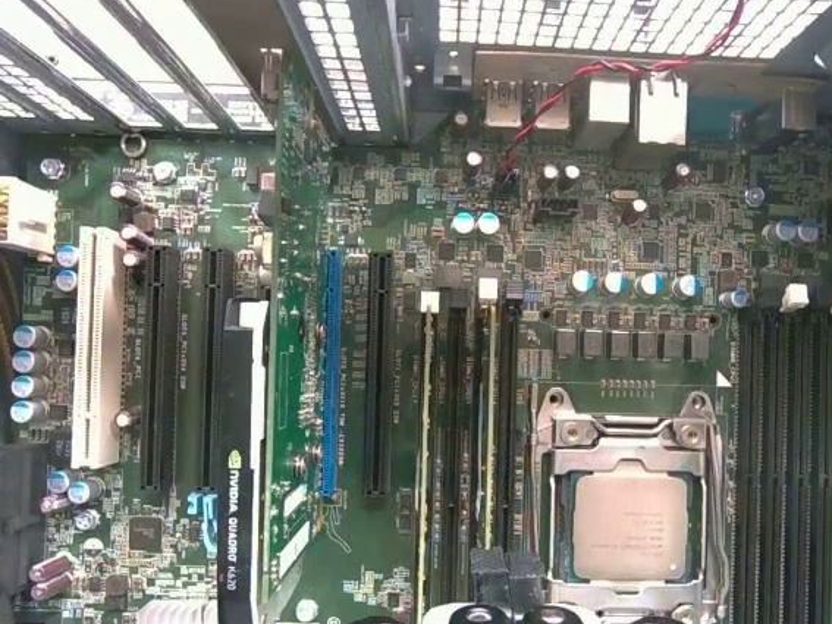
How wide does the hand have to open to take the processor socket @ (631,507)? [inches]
Approximately 1.7 in.
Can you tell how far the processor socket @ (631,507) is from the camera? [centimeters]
Estimated at 21.8 cm.
